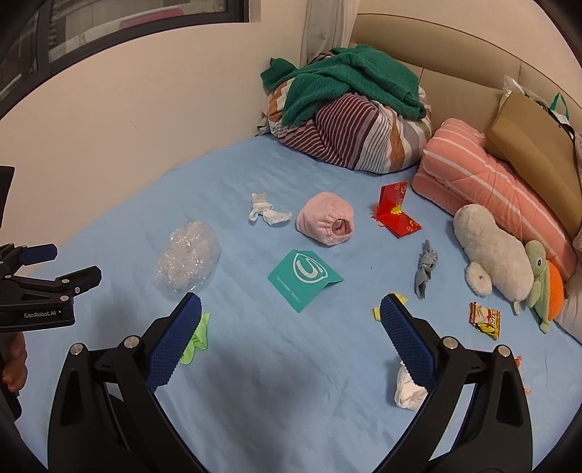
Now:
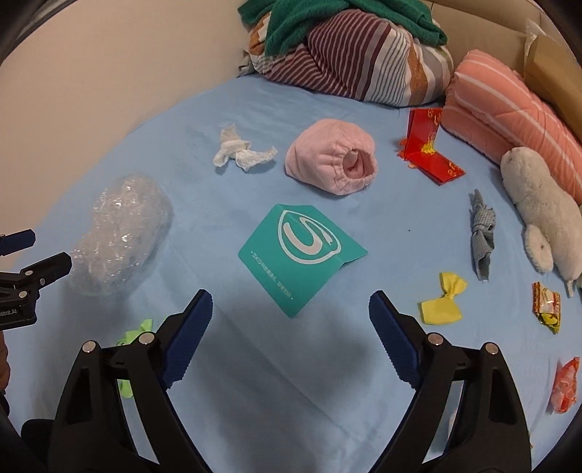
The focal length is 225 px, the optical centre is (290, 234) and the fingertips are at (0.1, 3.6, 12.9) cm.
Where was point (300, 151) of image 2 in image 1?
[306, 216]
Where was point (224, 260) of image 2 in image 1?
[258, 280]
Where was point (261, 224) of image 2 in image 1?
[283, 260]
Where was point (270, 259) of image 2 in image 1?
[287, 280]
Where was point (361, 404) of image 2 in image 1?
[338, 363]
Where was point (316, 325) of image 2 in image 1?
[312, 316]
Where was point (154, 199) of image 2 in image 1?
[210, 237]
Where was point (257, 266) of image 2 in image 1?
[279, 283]
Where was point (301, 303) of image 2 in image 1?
[304, 304]
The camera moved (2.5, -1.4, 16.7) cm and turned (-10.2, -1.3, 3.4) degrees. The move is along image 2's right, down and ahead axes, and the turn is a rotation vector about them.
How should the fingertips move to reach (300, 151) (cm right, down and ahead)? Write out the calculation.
Match in image 1: (306, 216)
Lens distortion: too large to triangulate
Depth by eye: about 25.0 cm
Right of the camera: about 1.1 cm
Down from the camera: about -9.7 cm
Offset = (right, down, depth) - fingertips = (1.1, -9.7, 25.0) - (0.1, 3.6, 12.9) = (1.0, -13.3, 12.1) cm
If I closed now, would that point be between the fingertips? no
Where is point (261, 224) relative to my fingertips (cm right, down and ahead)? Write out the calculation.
Match in image 1: (283, 260)
Lens distortion: small
With the camera's turn undone = (283, 260) rotated by (10.2, 1.3, -3.4) degrees = (288, 220)
Disparity in x = 288 - 261 = 27 px
Pixels from centre = 288 - 290 = -2 px
Depth = (focal length * move right - pixels from centre * move ahead) / disparity = (225 * 2.5 - (-2) * 16.7) / 27 = (562.5 - (-33.4)) / 27 = 595.9 / 27 = 22.1 cm
Right of the camera = (x - centre x) * depth / focal length = (261 - 290) * 22.1 / 225 = -2.8 cm
Down from the camera = (y - centre y) * depth / focal length = (224 - 234) * 22.1 / 225 = -1.0 cm
Offset = (right, down, depth) - fingertips = (-2.8, -1.0, 22.1) - (0.1, 3.6, 12.9) = (-2.9, -4.6, 9.2) cm
If I closed now, would that point be between the fingertips? no
